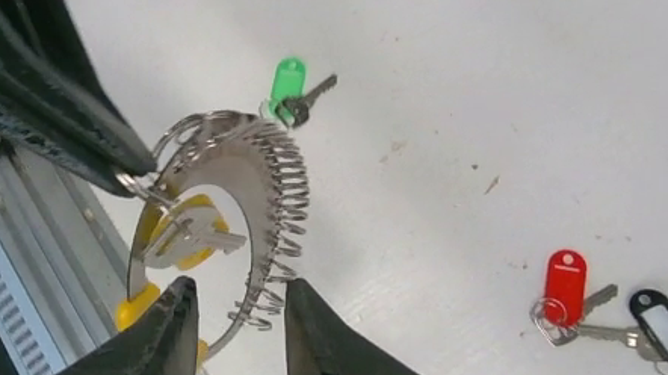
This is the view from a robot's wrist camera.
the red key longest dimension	4.8 centimetres
